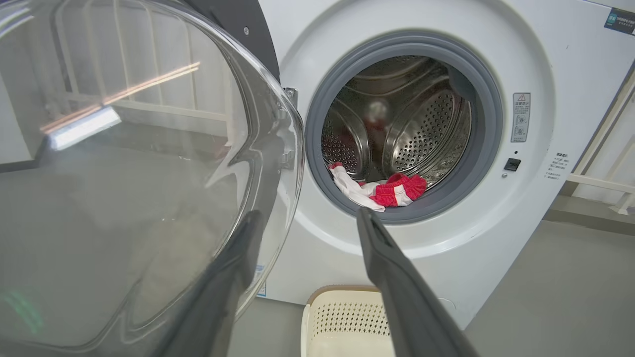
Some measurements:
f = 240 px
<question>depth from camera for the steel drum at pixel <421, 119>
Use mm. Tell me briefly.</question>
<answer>About 650 mm from the camera.</answer>
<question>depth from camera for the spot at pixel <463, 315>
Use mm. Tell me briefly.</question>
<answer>About 543 mm from the camera.</answer>
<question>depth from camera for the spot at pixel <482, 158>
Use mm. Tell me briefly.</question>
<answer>About 398 mm from the camera.</answer>
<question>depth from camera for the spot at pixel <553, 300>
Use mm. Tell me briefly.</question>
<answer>About 703 mm from the camera.</answer>
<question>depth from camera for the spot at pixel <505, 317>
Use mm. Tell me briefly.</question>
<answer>About 638 mm from the camera.</answer>
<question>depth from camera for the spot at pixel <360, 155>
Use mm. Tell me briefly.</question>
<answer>About 747 mm from the camera.</answer>
